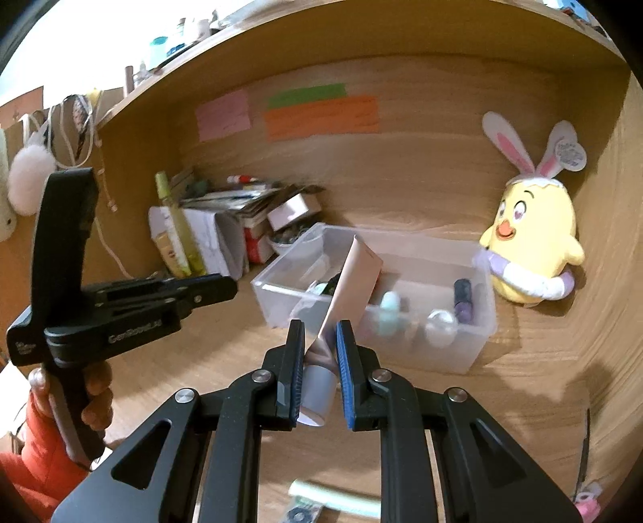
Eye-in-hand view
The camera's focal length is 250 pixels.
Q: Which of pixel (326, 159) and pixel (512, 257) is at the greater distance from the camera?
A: pixel (326, 159)
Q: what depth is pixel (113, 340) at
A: ~9 centimetres
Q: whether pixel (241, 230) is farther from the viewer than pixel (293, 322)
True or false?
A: true
